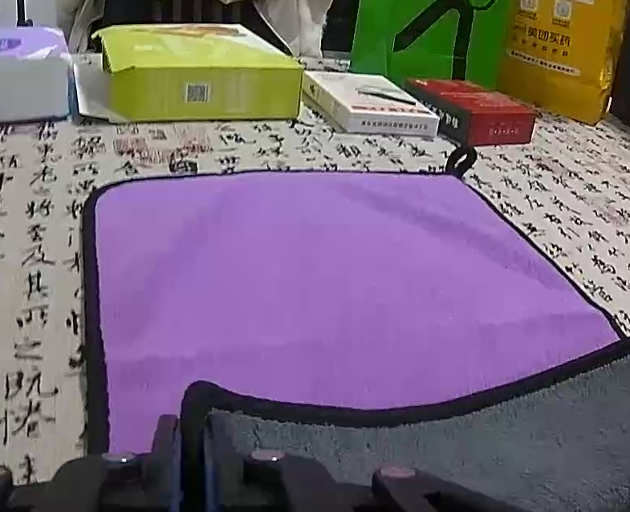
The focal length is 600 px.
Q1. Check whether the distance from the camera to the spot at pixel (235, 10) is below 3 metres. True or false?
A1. True.

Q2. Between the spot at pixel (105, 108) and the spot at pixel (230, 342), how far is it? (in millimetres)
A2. Approx. 324 millimetres.

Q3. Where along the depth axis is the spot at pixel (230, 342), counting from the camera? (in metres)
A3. Approx. 0.259 metres.

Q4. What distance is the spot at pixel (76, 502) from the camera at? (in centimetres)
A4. Approx. 7.5 centimetres.

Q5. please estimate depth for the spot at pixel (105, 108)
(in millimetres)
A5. Approx. 495 millimetres.

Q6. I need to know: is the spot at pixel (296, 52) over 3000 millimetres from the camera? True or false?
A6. False.

